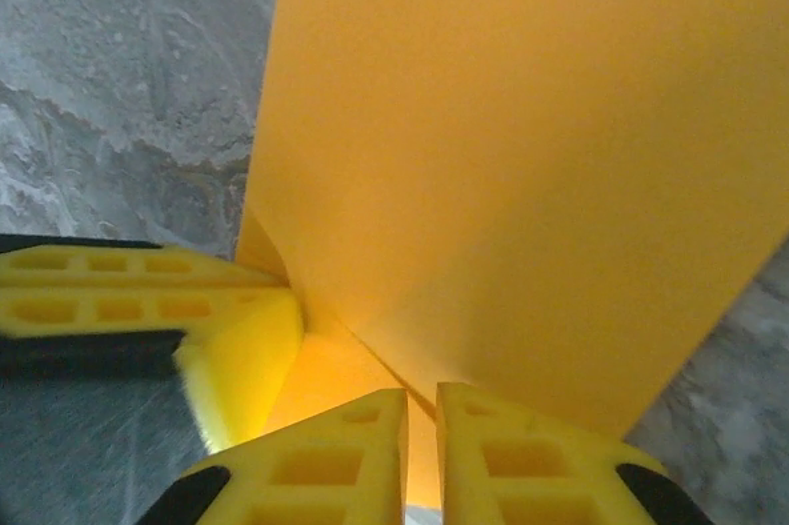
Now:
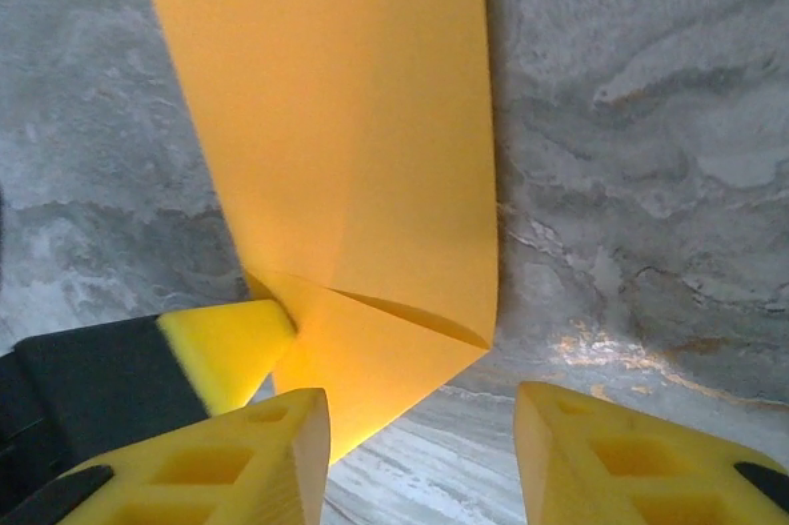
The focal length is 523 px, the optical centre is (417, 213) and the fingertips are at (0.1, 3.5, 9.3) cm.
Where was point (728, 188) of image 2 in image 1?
out of view
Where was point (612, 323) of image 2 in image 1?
[722, 489]
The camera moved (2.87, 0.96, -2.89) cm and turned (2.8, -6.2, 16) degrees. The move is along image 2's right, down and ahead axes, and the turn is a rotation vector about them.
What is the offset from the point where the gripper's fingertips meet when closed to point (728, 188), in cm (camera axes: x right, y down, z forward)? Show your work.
Match in image 1: out of view, so can't triangulate
Depth ≈ 8.3 cm
Right of the camera = (x - centre x) · depth / focal length = (728 - 417) · 8.3 / 523 = 4.9 cm
Down from the camera = (y - centre y) · depth / focal length = (188 - 213) · 8.3 / 523 = -0.4 cm
Offset = (right, down, depth) - fingertips = (4.9, -0.4, 8.3) - (0.1, 3.5, 9.3) = (4.8, -3.9, -1.0) cm
If I closed now, would that point be between the fingertips? no
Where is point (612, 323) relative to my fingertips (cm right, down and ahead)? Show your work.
Match in image 1: (722, 489)
Lens distortion: small
With the camera's turn undone = (722, 489) rotated by (-2.8, 6.2, -16) degrees = (889, 432)
Parallax in x = 889 - 612 = 277 px
Pixels from centre = 889 - 417 = 472 px
Depth = (focal length · move right - pixels from centre · move ahead) / parallax = (523 · 2.87 - 472 · (-2.89)) / 277 = (1501.01 - (-1364.08)) / 277 = 2865.09 / 277 = 10.3 cm
Right of the camera = (x - centre x) · depth / focal length = (612 - 417) · 10.3 / 523 = 3.8 cm
Down from the camera = (y - centre y) · depth / focal length = (323 - 213) · 10.3 / 523 = 2.2 cm
Offset = (right, down, depth) - fingertips = (3.8, 2.2, 10.3) - (0.1, 3.5, 9.3) = (3.7, -1.3, 1.0) cm
If I closed now, would that point be between the fingertips? maybe
